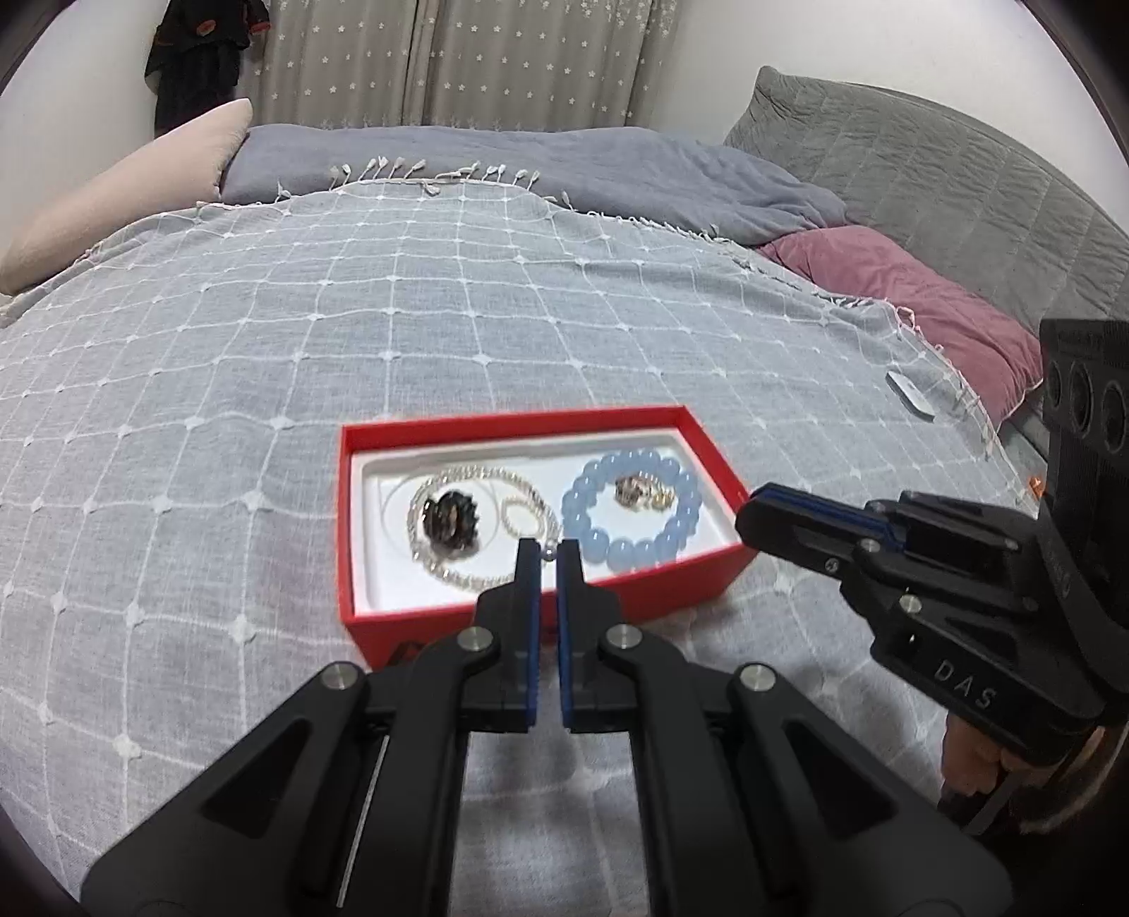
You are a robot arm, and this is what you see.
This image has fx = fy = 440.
<question>Scanning the image from right to left, is the dark jewelled brooch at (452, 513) passed before the small white tag at (900, 383)?</question>
<answer>No</answer>
<question>Seen from the camera, does reaching the small white tag at (900, 383) from its right put the hand between the dark jewelled brooch and the small white tag at (900, 383)?</question>
<answer>No</answer>
<question>Which fits the blank to make this false, farther from or closer to: 'the dark jewelled brooch is ___ the camera than the small white tag at (900, 383)'?</question>
<answer>Farther from</answer>
